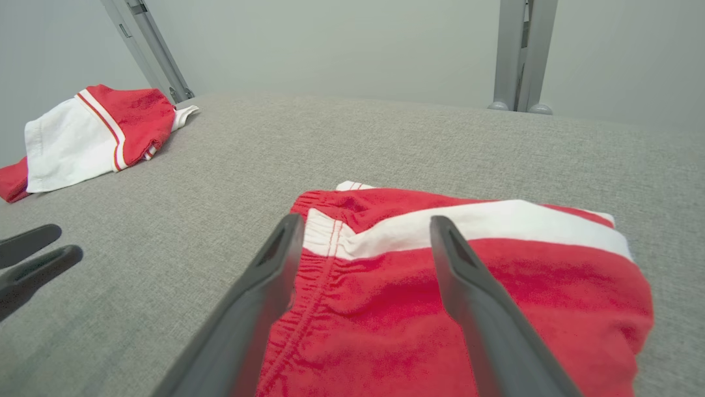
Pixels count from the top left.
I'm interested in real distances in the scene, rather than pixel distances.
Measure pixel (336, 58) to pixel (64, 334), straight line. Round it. 65 centimetres.
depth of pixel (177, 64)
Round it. 102 centimetres.
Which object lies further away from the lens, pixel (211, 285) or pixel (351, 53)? Pixel (351, 53).
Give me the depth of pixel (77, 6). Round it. 77 centimetres.
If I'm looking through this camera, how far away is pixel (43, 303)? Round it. 24 centimetres.
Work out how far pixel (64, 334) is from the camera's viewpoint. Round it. 21 centimetres.
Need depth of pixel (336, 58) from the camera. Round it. 70 centimetres.
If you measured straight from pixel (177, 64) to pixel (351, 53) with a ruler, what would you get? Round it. 67 centimetres.
